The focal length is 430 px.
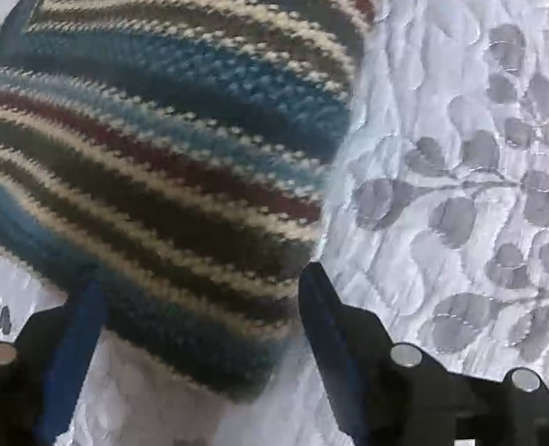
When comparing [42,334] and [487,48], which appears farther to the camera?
[487,48]

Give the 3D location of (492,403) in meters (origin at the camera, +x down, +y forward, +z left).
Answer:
(0.037, 0.074, -0.045)

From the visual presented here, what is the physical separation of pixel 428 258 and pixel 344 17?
105mm

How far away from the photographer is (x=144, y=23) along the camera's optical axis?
0.158 meters

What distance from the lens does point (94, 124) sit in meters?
0.165

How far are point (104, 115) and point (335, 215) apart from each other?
111 mm

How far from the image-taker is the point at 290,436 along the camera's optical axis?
0.589 ft

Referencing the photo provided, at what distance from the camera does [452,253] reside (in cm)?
17.3

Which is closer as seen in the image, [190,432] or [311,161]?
[311,161]

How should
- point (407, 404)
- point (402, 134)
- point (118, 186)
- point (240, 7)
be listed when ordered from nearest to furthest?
1. point (407, 404)
2. point (240, 7)
3. point (118, 186)
4. point (402, 134)

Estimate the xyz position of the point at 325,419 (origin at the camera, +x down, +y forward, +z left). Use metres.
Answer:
(0.087, 0.176, -0.025)

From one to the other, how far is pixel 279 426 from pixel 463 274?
10.4 centimetres

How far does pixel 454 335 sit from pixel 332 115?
10.3 cm

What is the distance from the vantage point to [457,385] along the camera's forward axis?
7.7 cm

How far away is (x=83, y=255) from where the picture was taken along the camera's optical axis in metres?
0.175

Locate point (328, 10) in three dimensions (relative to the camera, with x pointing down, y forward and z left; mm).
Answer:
(-80, 150, -23)

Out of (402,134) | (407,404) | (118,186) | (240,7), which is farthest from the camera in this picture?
(402,134)

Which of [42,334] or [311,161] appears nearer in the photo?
[42,334]

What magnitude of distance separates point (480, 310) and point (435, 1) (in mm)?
153

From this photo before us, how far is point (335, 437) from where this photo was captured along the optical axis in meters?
0.172

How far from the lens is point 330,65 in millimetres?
151

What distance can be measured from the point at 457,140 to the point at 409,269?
61mm

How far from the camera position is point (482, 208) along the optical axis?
0.563ft
